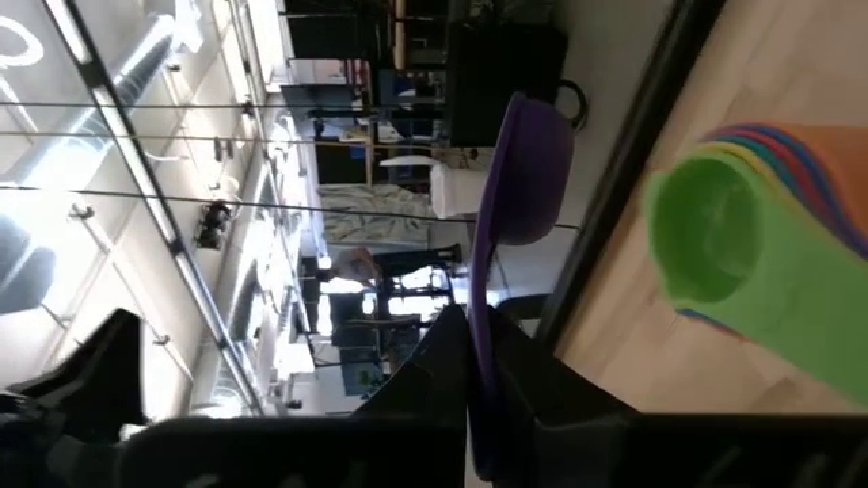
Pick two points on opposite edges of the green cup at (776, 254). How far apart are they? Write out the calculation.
Actual size ≈ 4.7 cm
Opposite edges: (738, 331), (801, 207)
Size in pixels = sqrt((801 - 738)^2 + (331 - 207)^2) = 139 px
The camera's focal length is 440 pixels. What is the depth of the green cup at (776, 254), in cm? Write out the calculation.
Distance from the camera = focal length * actual size / size in pixels = 440 * 4.7 / 139 = 14.9 cm
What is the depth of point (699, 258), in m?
0.188
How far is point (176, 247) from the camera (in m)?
2.826
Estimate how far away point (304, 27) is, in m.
4.101
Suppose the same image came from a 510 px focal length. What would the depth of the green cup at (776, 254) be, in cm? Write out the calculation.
Distance from the camera = focal length * actual size / size in pixels = 510 * 4.7 / 139 = 17.2 cm
